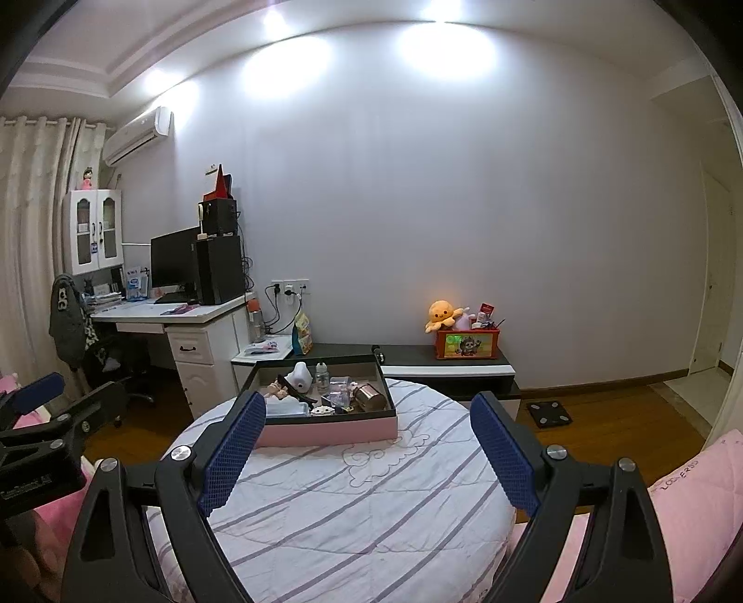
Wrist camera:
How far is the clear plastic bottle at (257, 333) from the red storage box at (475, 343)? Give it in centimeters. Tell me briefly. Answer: About 124 cm.
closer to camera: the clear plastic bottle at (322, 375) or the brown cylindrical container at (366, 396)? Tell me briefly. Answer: Should be the brown cylindrical container.
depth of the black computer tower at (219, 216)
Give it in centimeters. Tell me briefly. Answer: Around 135 cm.
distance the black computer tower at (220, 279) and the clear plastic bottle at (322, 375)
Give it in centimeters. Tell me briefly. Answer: Roughly 114 cm.
